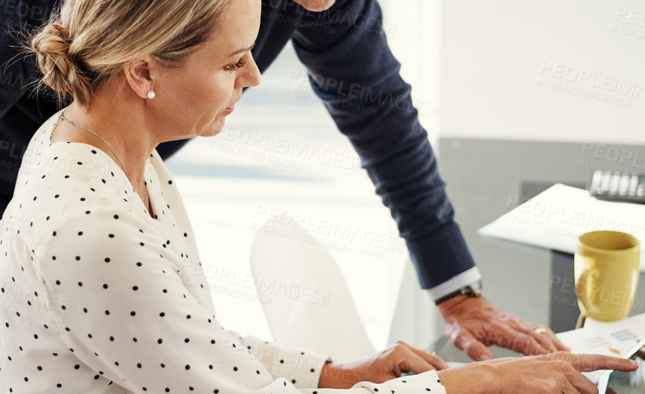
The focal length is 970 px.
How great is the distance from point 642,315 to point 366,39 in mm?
623

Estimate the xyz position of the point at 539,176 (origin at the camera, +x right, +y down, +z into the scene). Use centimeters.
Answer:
(44, -4, 198)

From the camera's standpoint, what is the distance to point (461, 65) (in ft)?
9.02

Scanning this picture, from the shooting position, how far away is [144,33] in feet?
3.28

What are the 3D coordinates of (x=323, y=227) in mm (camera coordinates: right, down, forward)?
(4, 106, 3438)

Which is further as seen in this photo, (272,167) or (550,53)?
(272,167)

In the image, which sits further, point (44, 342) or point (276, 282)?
point (276, 282)

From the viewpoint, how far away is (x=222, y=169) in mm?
3682

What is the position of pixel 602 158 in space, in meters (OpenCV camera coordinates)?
(0.61, -0.09, 2.11)

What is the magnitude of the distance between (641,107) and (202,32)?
197cm

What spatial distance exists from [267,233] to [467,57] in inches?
53.3

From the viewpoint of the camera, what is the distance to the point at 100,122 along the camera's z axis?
1085 millimetres

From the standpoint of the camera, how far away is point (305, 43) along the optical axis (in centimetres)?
164

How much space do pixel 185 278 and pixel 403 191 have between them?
618 mm

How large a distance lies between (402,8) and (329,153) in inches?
29.8

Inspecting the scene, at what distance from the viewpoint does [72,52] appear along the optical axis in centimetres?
104

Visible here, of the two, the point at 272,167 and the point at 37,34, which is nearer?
the point at 37,34

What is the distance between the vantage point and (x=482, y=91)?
109 inches

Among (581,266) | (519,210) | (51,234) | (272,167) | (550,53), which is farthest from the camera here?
(272,167)

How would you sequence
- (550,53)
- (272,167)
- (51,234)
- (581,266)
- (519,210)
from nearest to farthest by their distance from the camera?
(51,234)
(581,266)
(519,210)
(550,53)
(272,167)

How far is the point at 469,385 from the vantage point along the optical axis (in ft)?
3.63

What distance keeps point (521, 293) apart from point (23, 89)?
31.5 inches

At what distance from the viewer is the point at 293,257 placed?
1.59 metres
